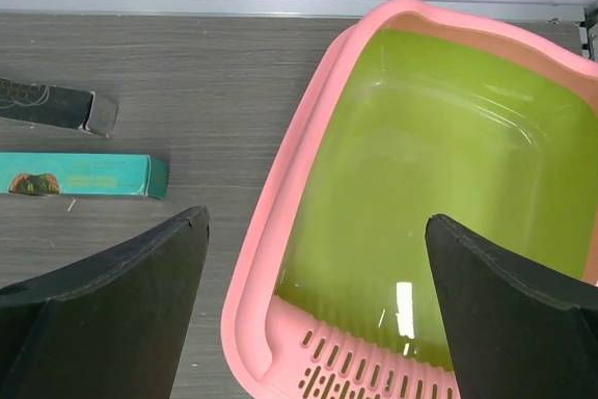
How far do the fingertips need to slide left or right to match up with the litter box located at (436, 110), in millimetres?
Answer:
right by 125 mm
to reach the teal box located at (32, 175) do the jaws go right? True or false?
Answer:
false
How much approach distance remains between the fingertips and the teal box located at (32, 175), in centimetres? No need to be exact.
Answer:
16 cm
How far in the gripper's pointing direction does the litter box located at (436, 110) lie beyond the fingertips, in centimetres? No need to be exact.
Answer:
25 cm
